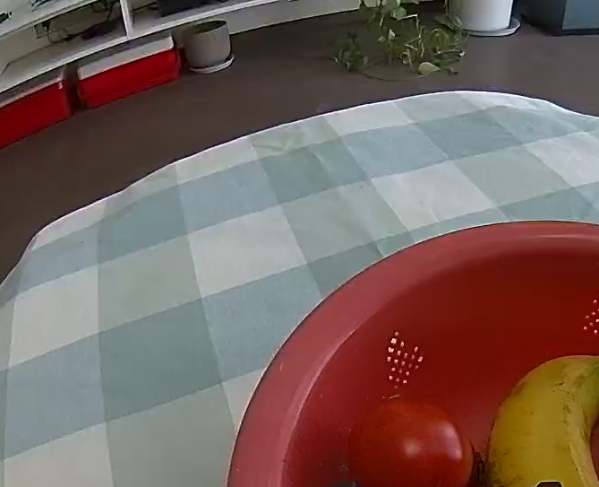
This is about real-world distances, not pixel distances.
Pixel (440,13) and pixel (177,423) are 2046 mm apart.
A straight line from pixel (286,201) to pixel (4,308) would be 174 mm long.
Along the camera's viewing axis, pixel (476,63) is 1680 mm out.
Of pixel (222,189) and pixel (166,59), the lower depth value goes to pixel (222,189).
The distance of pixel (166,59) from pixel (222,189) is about 1618 mm.
